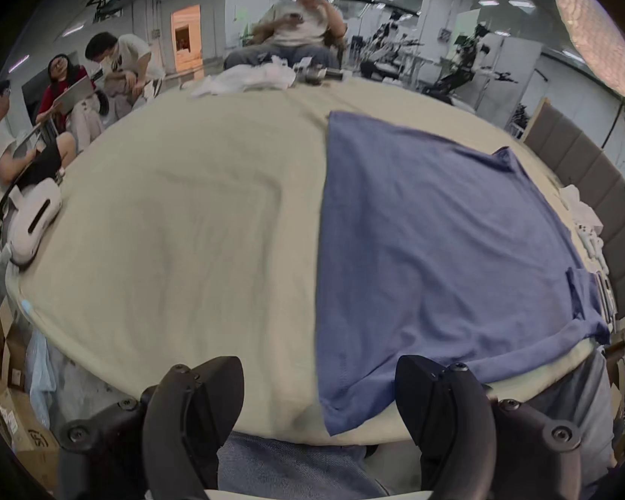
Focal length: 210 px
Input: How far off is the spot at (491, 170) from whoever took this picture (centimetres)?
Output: 36.3cm
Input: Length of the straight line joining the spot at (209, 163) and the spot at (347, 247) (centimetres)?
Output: 22.8cm
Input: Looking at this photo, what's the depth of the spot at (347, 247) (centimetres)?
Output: 19.6cm
